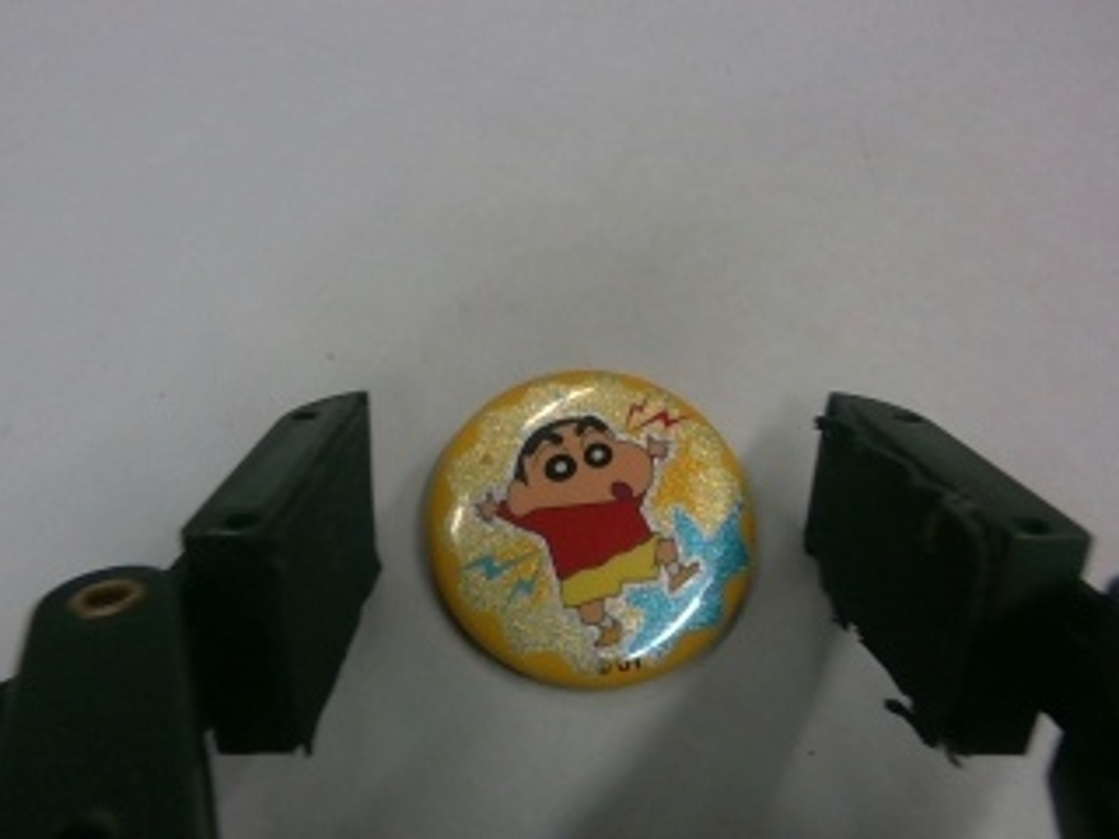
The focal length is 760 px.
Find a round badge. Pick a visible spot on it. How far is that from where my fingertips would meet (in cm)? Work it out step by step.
Where the fingertips would meet: at (589, 470), depth ~ 11.4 cm
Round badge: at (592, 554), depth ~ 10.2 cm
Ahead = object depth - fingertip depth = 10.2 - 11.4 = -1.2 cm
Right of the fingertips ~ -0.1 cm
Down from the fingertips ~ 1.0 cm
Straight-line distance = sqrt(ahead**2 + right**2 + down**2) = sqrt((-1.2)**2 + (-0.1)**2 + 1.0**2) = 1.6 cm
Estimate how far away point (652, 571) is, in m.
0.10
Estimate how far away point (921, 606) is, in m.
0.07
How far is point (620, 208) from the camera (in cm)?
13.3
